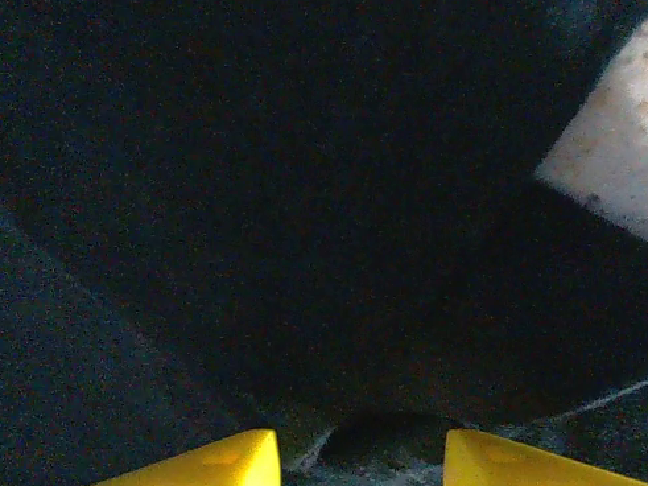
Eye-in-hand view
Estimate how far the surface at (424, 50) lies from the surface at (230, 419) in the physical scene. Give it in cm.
8.6 centimetres
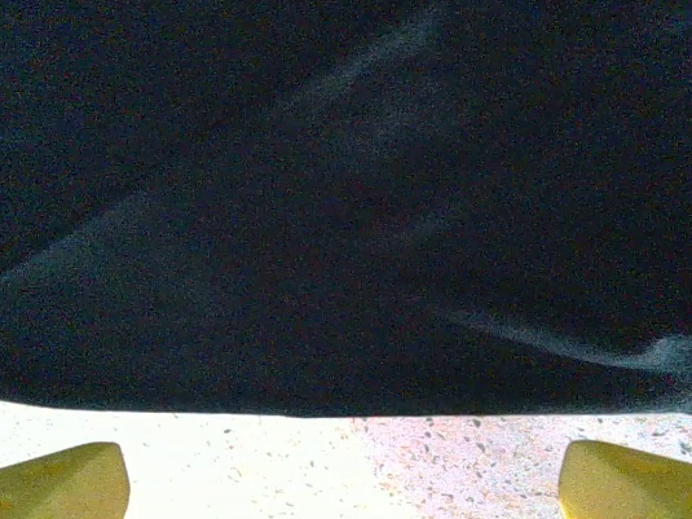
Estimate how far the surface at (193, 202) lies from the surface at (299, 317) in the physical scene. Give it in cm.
6.6 centimetres
